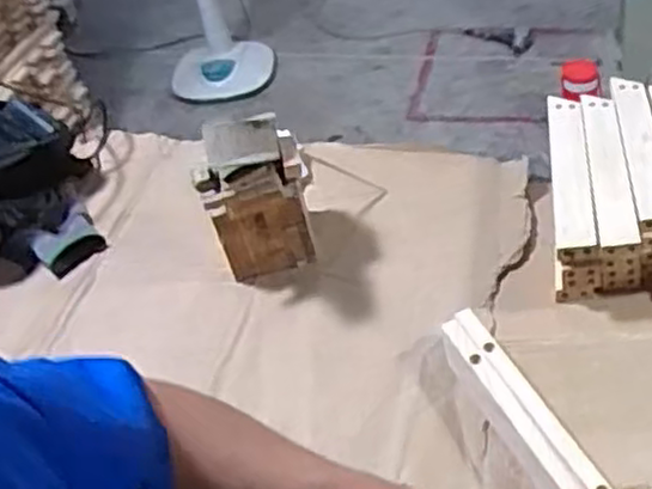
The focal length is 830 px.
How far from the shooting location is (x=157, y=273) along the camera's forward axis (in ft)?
3.789

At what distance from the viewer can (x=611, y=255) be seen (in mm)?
898

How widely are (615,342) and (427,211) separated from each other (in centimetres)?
33.0

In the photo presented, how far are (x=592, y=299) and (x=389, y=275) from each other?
25.8cm

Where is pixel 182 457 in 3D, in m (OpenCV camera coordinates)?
(-0.076, 0.116, 0.489)

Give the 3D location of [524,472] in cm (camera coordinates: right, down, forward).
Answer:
(19.0, 21.8, 79.2)

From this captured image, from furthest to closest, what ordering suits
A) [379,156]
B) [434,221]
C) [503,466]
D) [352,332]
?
[379,156] > [434,221] > [352,332] > [503,466]

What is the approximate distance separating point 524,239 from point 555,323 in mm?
142

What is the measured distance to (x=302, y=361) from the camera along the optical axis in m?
0.988

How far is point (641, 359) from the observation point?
2.872 feet

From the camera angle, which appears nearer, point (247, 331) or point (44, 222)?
point (247, 331)

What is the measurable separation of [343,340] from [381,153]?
0.340 meters

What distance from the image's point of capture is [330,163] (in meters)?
1.211

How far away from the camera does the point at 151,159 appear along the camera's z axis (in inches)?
54.12

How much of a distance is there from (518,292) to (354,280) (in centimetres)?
21.2

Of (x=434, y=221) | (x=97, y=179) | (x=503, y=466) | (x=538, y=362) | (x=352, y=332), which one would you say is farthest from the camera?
(x=97, y=179)

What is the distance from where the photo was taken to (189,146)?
1373 mm

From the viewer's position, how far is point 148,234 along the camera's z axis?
125.3 cm

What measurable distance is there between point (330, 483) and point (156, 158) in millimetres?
972

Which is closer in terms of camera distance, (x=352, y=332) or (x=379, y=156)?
(x=352, y=332)

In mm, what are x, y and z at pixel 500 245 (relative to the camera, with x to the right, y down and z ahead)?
(222, 2, 1042)

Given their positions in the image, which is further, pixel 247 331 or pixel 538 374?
pixel 247 331

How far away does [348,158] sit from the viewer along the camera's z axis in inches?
47.79
